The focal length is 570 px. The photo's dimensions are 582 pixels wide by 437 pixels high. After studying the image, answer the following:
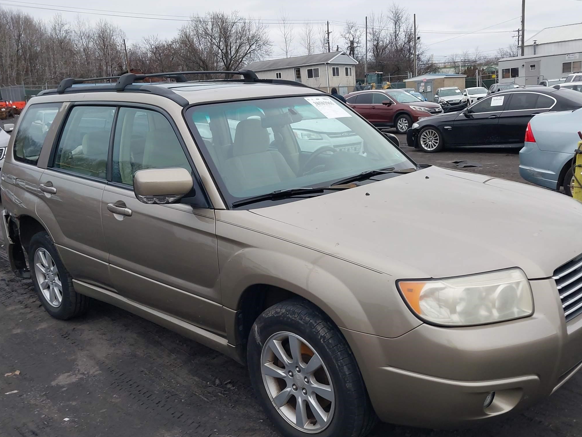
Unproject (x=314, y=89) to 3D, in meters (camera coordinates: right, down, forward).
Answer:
(0.19, -1.03, 4.58)

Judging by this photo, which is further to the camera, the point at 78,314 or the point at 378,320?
the point at 78,314

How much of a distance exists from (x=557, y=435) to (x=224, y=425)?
5.79 feet

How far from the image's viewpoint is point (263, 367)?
2984 millimetres

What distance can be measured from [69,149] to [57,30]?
76977mm

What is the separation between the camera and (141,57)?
65991 mm

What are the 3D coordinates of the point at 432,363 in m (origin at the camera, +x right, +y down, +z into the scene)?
(0.58, 0.60, 2.31)

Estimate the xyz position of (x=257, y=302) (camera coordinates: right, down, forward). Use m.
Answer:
(-0.18, 0.46, 3.11)

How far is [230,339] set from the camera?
317cm

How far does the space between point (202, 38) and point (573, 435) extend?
62016 mm

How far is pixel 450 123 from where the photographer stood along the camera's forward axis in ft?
45.7

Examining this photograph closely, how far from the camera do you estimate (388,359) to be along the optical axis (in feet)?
7.84

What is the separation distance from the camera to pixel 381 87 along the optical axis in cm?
5598

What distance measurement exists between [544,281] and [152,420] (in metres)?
2.27

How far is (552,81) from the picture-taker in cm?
2935

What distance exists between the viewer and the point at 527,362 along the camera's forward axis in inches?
91.2

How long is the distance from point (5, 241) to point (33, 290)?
0.60 m

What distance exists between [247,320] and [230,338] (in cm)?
14

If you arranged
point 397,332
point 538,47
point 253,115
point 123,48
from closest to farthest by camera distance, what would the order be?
point 397,332, point 253,115, point 538,47, point 123,48

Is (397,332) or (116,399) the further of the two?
(116,399)

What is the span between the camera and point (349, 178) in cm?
350

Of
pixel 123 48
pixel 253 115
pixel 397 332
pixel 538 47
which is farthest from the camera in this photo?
pixel 123 48
